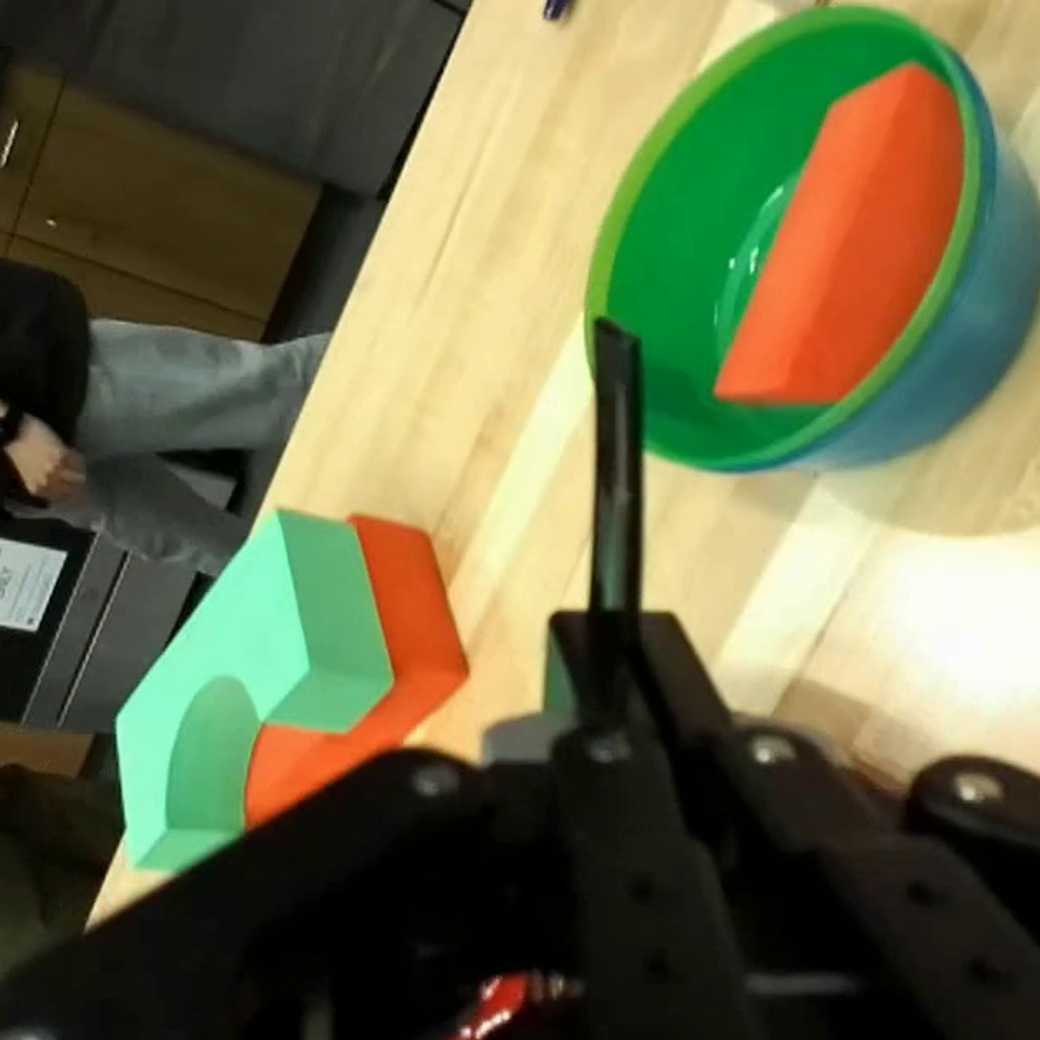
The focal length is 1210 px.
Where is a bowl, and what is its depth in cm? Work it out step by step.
Position in the image: (690, 283)
Edges: (722, 56), (902, 456)
Span in pixels = √((902 − 722)² + (456 − 56)²) = 439 px
Physical span ≈ 12.2 cm
Depth = focal length × physical span / span in pixels = 1210 × 12.2 / 439 = 33.6 cm
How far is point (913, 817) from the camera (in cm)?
11.8
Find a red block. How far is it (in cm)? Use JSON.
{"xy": [415, 622], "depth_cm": 45.8}
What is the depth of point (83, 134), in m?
2.412
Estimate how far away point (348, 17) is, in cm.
233.3
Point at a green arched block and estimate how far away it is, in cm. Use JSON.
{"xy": [339, 629], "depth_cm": 43.1}
